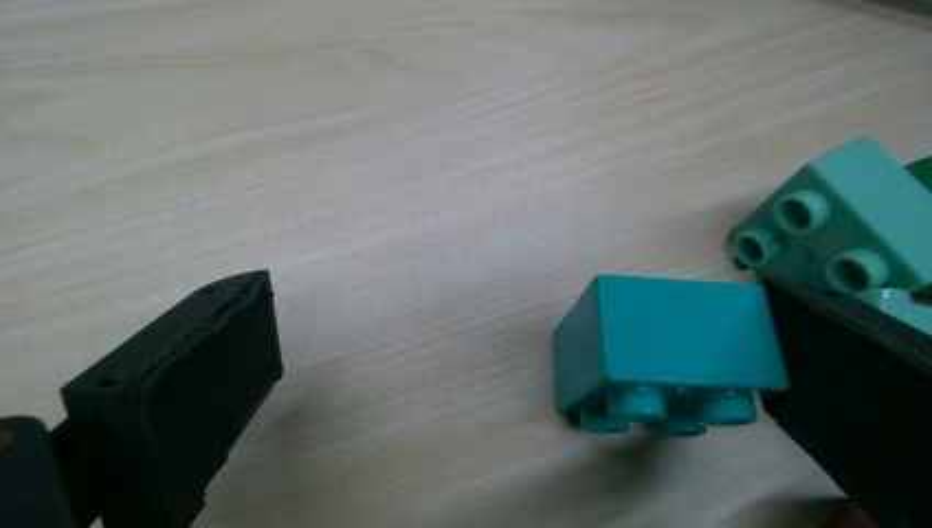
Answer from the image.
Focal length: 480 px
(1) Would you mind estimating how wide the light teal toy brick @ 669,357 is?
(A) 0.5 centimeters (B) 4.3 centimeters (C) 1.0 centimeters (D) 2.1 centimeters
Solution: B
(2) Looking at this photo, what's the depth of the light teal toy brick @ 669,357?
(A) 5.1 centimeters (B) 8.3 centimeters (C) 3.1 centimeters (D) 1.9 centimeters
Solution: B
